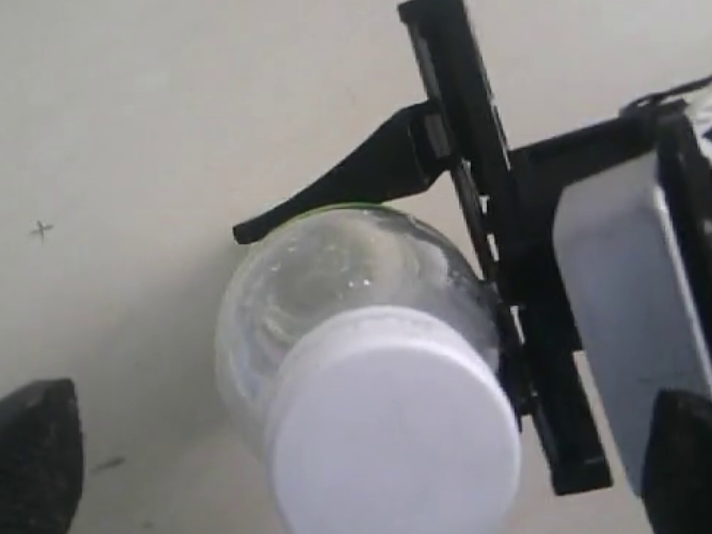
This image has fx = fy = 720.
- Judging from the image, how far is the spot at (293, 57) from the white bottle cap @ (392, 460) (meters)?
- approximately 0.251 m
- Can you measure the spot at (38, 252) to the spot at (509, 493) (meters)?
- approximately 0.257 m
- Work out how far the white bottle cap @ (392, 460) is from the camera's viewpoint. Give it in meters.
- approximately 0.102 m
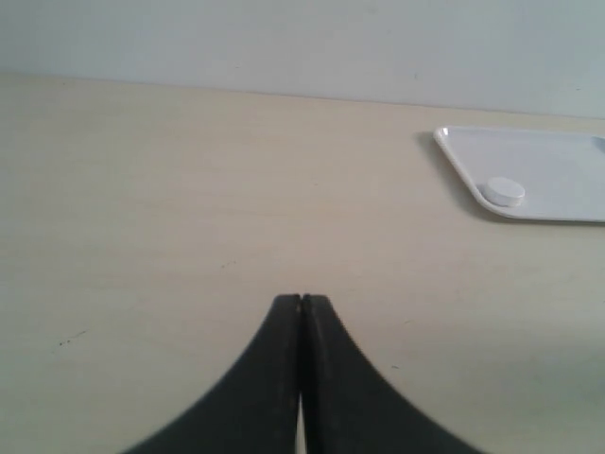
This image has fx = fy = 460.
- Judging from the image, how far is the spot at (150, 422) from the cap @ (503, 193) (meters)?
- approximately 0.397 m
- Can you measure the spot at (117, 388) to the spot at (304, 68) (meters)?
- approximately 0.488 m
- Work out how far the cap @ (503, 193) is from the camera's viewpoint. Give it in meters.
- approximately 0.492 m
